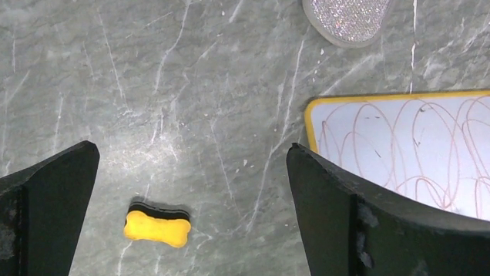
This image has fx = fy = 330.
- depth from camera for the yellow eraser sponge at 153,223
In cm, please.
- Approximately 36.8 cm.
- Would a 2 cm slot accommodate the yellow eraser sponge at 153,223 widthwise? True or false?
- false
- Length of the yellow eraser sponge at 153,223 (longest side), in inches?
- I'd put the yellow eraser sponge at 153,223 at 2.8 in.
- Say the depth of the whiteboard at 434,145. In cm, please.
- Close to 38.6 cm.
